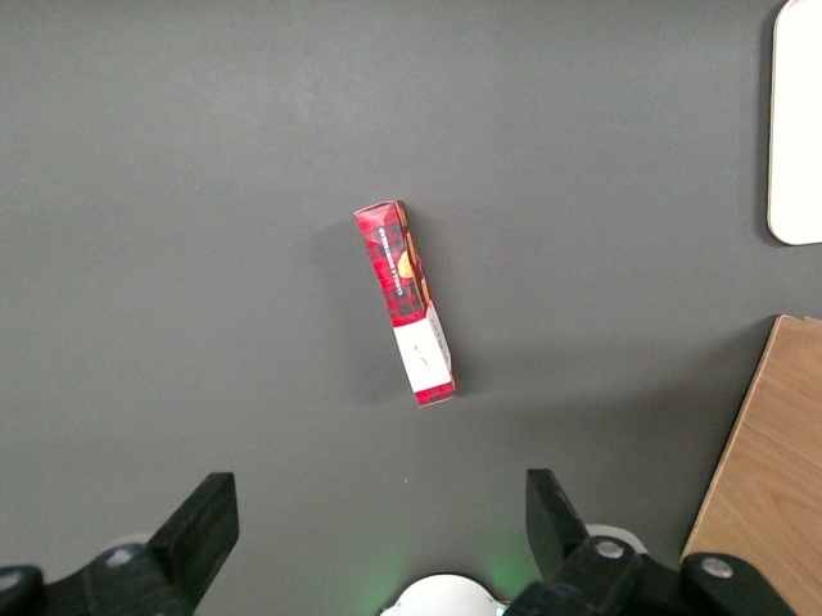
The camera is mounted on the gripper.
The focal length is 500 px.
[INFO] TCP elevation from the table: 17.5 inches
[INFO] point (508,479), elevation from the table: 0.0 inches
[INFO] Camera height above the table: 23.3 inches
